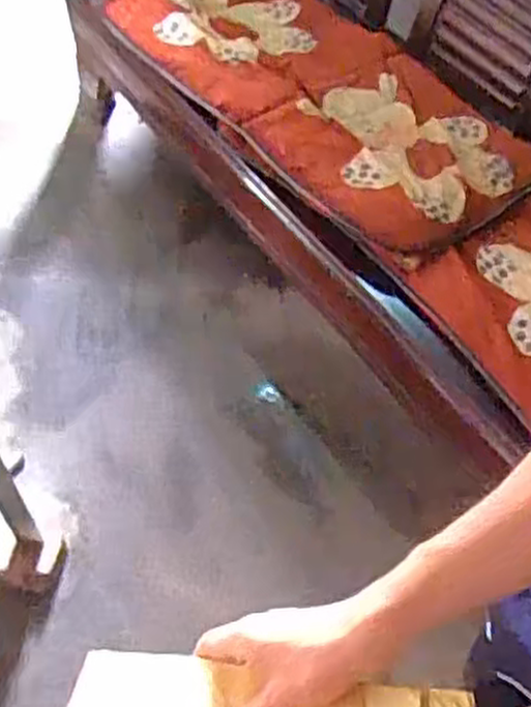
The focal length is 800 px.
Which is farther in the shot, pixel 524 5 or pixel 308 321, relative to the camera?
pixel 308 321

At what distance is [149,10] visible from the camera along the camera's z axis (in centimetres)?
155.2

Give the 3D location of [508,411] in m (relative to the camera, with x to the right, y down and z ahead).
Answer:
(0.370, 0.088, 1.195)

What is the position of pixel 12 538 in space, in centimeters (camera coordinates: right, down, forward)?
(-39.7, 29.2, 132.9)

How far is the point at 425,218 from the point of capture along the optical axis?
129.1 cm

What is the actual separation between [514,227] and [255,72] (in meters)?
0.59

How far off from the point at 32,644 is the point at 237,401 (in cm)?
58.1

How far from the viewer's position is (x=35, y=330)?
165.9cm

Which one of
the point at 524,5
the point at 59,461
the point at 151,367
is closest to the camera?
the point at 524,5

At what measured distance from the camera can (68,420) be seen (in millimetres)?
1581

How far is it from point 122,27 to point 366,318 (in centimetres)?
80.0

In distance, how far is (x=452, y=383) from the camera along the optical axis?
3.972 ft

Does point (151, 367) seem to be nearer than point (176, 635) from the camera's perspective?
No

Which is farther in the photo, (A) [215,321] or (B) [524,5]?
(A) [215,321]

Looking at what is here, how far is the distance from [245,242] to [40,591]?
0.74 m

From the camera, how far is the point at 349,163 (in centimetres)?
134.7

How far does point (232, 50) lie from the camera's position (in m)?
1.54

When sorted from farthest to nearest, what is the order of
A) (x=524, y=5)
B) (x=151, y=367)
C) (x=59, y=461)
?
1. (x=151, y=367)
2. (x=59, y=461)
3. (x=524, y=5)

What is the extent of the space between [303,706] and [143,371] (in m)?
1.24

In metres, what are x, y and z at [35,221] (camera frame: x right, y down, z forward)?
(-0.491, -0.287, 1.775)

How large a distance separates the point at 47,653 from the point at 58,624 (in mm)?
47

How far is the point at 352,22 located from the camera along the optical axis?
1707 mm

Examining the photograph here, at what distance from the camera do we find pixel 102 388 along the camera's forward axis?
1.65 meters
